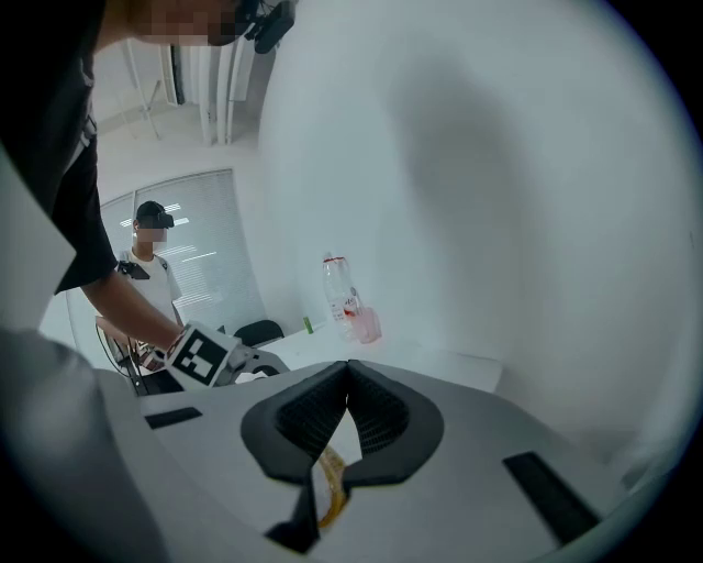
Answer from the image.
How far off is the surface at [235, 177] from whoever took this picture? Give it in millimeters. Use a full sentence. From where the picture was taken, the surface at [235, 177] is about 1330 mm away.
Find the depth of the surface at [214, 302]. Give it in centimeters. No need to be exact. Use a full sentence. The surface at [214, 302] has a depth from the camera of 124 cm.
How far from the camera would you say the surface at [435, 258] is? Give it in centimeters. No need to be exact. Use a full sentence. The depth of the surface at [435, 258] is 29 cm.
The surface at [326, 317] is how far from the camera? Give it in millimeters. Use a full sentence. From the lens, the surface at [326, 317] is about 837 mm away.
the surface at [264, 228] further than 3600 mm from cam no
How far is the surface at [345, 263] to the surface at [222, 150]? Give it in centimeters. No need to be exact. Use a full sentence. Measured point to point, the surface at [345, 263] and the surface at [222, 150] are 202 cm apart.
